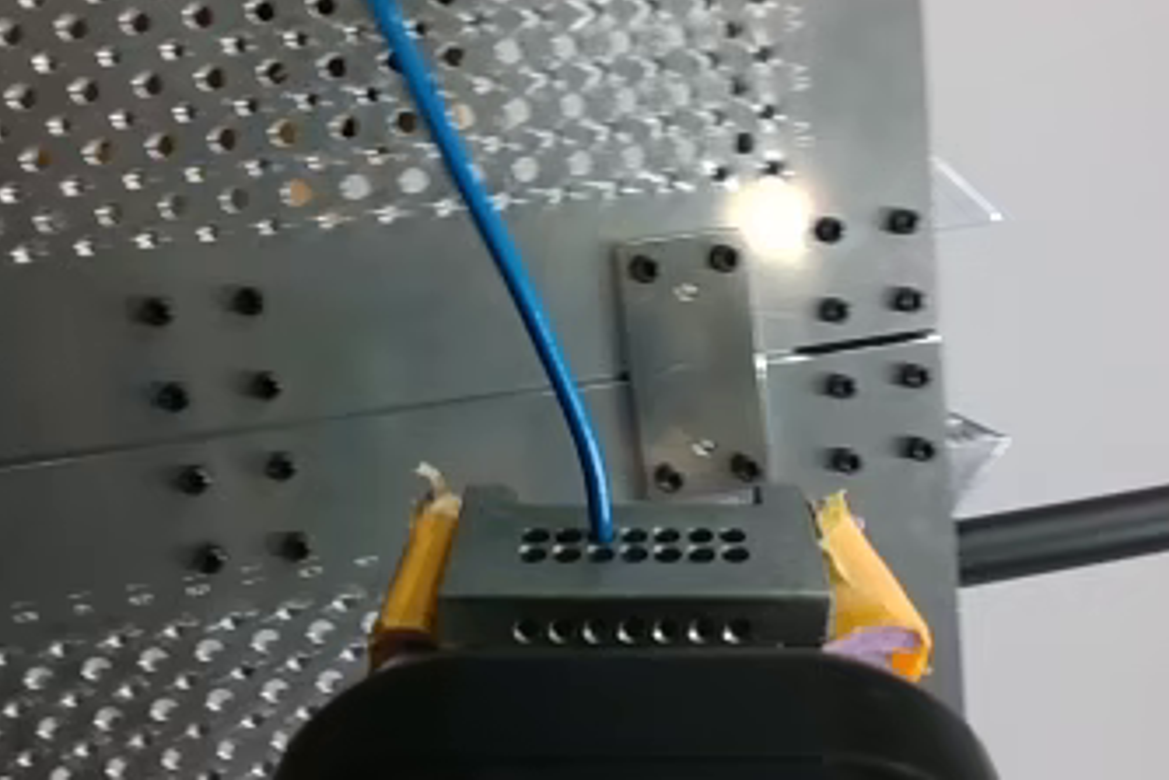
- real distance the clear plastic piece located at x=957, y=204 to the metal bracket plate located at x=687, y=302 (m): 0.122
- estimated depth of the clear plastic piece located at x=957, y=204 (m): 0.421
